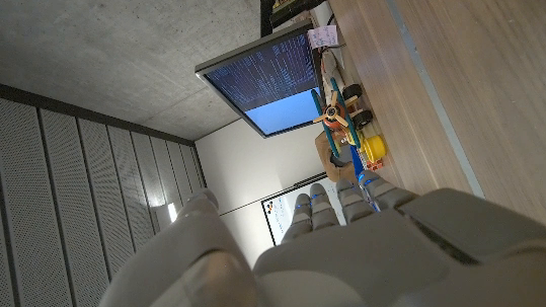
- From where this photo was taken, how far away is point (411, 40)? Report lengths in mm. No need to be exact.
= 278
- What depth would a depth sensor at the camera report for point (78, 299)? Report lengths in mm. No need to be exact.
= 1127
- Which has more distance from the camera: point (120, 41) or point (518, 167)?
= point (120, 41)
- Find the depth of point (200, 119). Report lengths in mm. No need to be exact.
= 2269
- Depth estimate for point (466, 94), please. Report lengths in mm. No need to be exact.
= 215
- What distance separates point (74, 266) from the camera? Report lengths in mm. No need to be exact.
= 1172
